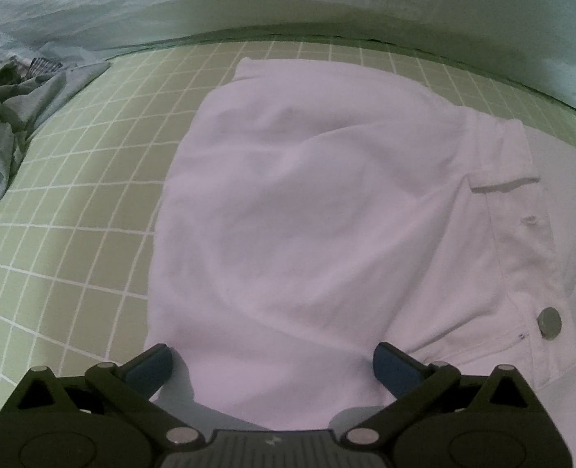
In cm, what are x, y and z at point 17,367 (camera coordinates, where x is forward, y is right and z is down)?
(16.3, -22.2, 10.1)

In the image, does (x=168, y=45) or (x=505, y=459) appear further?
(x=168, y=45)

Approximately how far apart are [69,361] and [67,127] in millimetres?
323

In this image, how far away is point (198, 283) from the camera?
0.509ft

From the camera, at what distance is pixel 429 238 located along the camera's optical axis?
0.532ft

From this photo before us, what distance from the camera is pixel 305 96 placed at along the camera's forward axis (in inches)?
8.22

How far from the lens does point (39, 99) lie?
329 millimetres

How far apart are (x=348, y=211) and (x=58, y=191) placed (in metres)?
0.296

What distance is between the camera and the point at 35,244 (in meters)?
0.230

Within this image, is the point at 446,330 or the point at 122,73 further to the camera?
the point at 122,73

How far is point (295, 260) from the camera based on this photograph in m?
0.161

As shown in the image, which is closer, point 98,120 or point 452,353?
point 452,353

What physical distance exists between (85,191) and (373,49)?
0.399 metres

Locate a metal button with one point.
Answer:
(550, 323)

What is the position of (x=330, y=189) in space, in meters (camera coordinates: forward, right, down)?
(0.177, 0.024, -0.026)

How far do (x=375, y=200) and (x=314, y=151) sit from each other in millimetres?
47

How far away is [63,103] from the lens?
0.361 meters

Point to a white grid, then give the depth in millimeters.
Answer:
(68, 206), 252 millimeters

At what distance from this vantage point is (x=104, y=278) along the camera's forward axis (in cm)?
20.4
